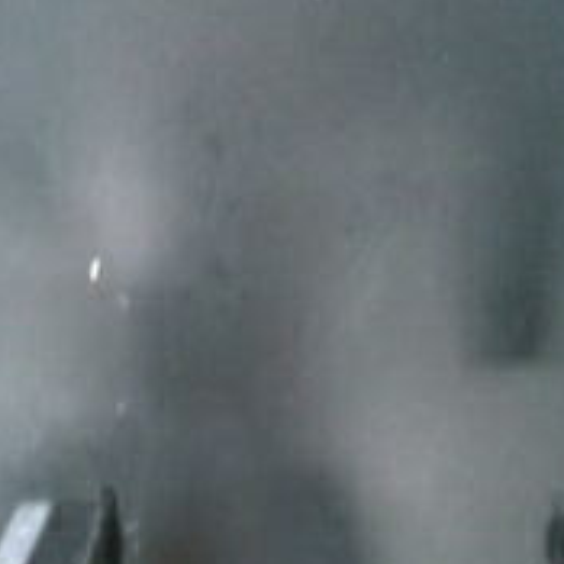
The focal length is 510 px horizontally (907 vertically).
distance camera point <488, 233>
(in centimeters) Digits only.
8.9
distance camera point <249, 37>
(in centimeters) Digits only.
8.1
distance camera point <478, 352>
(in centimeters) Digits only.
9.5
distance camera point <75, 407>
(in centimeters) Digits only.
9.6
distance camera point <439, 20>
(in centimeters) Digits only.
8.1
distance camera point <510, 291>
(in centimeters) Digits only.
9.2
